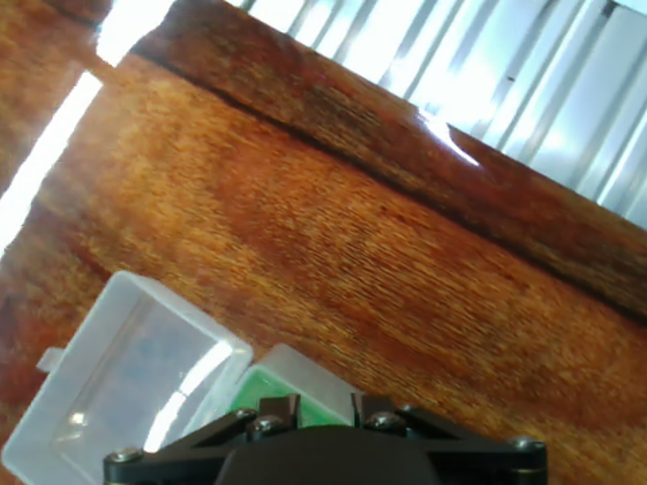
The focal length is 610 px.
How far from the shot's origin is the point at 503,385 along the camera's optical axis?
44.3cm

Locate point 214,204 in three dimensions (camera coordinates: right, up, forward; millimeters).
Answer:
(-81, 29, 454)

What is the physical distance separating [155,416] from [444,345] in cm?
21.0

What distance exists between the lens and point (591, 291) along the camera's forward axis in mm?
443

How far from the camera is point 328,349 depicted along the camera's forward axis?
44.9cm

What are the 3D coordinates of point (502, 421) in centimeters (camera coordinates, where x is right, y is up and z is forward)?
(13.0, -13.0, 44.2)

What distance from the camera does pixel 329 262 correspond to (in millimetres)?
450

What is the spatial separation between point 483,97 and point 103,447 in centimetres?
36.5

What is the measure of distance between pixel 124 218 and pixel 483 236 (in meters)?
0.266

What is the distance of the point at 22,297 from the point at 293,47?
0.272 metres

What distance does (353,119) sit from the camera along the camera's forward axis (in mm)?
453

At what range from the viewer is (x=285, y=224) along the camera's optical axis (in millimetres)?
452

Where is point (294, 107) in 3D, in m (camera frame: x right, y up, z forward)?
(-0.022, 0.101, 0.454)

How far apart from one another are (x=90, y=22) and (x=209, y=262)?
20.0cm

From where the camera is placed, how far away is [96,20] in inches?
18.11

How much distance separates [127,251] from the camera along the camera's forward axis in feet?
1.491

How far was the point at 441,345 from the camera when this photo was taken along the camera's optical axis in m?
0.446

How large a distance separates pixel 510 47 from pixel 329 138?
152mm
